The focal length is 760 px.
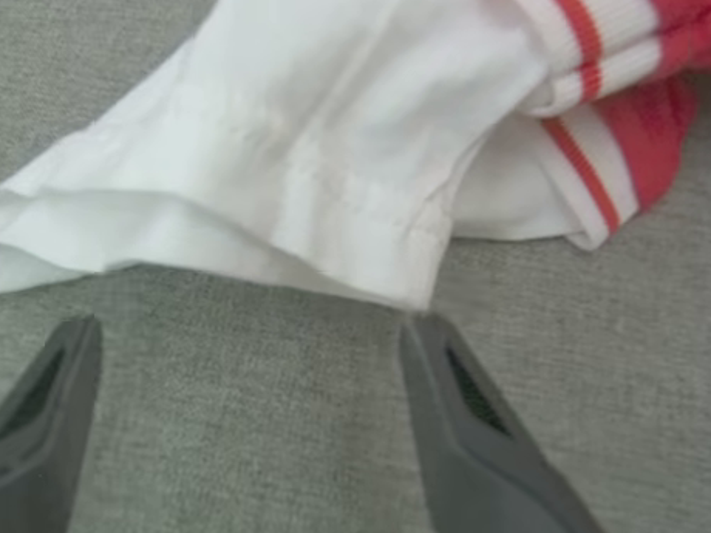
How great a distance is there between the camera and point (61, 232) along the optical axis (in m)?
0.121

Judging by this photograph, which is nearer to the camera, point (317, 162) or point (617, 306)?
point (317, 162)

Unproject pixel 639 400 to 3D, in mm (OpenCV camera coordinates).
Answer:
(50, 24, 141)

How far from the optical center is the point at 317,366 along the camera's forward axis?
0.139 metres

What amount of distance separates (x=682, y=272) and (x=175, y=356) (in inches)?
3.95

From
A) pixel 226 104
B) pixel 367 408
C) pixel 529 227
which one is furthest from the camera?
pixel 529 227

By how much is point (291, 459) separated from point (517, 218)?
65 mm

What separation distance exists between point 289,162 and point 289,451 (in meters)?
0.050

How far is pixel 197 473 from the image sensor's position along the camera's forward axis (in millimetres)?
126

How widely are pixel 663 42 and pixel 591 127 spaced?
27mm

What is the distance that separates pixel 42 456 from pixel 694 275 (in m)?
0.129

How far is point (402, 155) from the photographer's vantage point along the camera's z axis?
0.127 meters

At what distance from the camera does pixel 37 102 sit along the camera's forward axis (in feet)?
0.557

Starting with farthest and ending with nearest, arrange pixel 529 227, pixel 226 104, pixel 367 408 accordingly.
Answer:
pixel 529 227, pixel 367 408, pixel 226 104

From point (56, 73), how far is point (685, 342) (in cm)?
15.0

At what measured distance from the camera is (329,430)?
132 millimetres

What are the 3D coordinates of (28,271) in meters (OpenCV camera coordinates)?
(-0.063, 0.001, 0.138)

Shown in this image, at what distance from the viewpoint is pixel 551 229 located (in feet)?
0.515

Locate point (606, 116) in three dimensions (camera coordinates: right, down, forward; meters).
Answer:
(0.048, -0.029, 0.156)

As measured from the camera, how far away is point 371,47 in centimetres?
12.1

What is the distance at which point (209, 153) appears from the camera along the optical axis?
11.2 centimetres

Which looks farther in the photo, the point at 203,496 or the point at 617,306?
the point at 617,306
